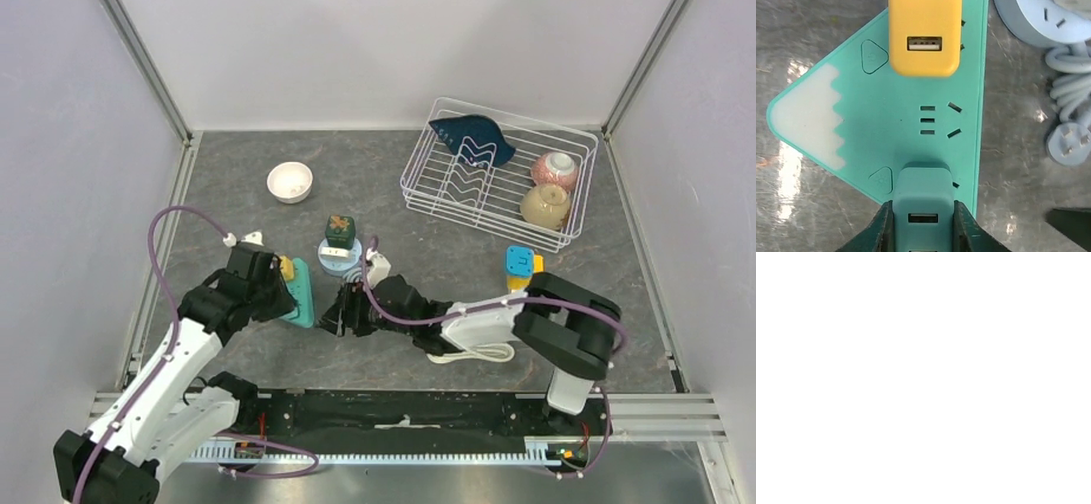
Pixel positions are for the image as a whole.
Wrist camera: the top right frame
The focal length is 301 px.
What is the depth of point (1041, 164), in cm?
27.7
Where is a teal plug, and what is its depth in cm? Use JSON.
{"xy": [923, 214], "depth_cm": 12.7}
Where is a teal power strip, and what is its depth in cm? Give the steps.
Pixel: (910, 114)
Edge pixels: (787, 87), (982, 99)
Apparent size = √((982 − 787)² + (99 − 87)²) = 195 px
Actual size ≈ 10.0 cm
Depth = focal length × actual size / apparent size = 301 × 10.0 / 195 = 15.4 cm
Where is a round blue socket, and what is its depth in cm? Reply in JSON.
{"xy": [1028, 23], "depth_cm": 20.6}
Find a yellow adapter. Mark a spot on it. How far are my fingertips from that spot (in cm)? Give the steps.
Where the fingertips would meet: pixel (925, 206), depth ≈ 14.9 cm
Yellow adapter: pixel (923, 30), depth ≈ 10.9 cm
Forward = object depth − fingertip depth = 10.9 − 14.9 = -4.0 cm
Right of the fingertips ≈ 0.0 cm
Down from the fingertips ≈ -6.9 cm
Straight-line distance = √(forward² + right² + down²) = √((-4.0)² + 0.0² + (-6.9)²) = 8.0 cm
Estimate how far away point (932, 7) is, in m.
0.106
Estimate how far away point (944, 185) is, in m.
0.131
